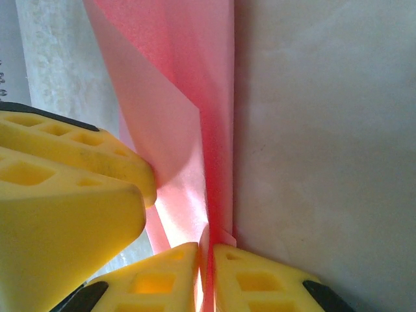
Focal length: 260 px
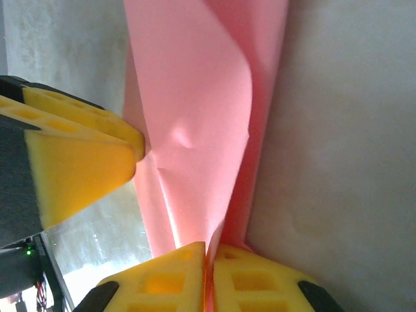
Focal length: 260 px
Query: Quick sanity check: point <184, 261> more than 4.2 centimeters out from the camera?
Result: Yes
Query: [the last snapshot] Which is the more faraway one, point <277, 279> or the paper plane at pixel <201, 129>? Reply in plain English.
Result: Ranking point <277, 279> and the paper plane at pixel <201, 129> by depth, the farther comes out as the paper plane at pixel <201, 129>.
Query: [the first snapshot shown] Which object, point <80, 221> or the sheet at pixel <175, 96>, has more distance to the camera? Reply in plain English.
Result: Between point <80, 221> and the sheet at pixel <175, 96>, the object deeper in the scene is the sheet at pixel <175, 96>.
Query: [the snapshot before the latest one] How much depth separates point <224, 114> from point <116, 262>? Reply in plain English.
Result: Depth-wise, point <116, 262> exceeds point <224, 114> by 13.5 centimeters.
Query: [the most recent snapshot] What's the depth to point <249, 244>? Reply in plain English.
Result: Measured from the camera, point <249, 244> is 8.6 centimeters away.
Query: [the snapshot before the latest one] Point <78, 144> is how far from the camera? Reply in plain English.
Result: The camera sees point <78, 144> at a depth of 8.6 centimeters.
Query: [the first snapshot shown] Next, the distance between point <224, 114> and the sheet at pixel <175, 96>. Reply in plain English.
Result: The Euclidean distance from point <224, 114> to the sheet at pixel <175, 96> measures 2.0 centimeters.
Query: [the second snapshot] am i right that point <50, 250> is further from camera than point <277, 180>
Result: Yes
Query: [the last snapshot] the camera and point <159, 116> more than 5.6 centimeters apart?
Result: Yes
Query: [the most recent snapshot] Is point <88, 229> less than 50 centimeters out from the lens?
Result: Yes
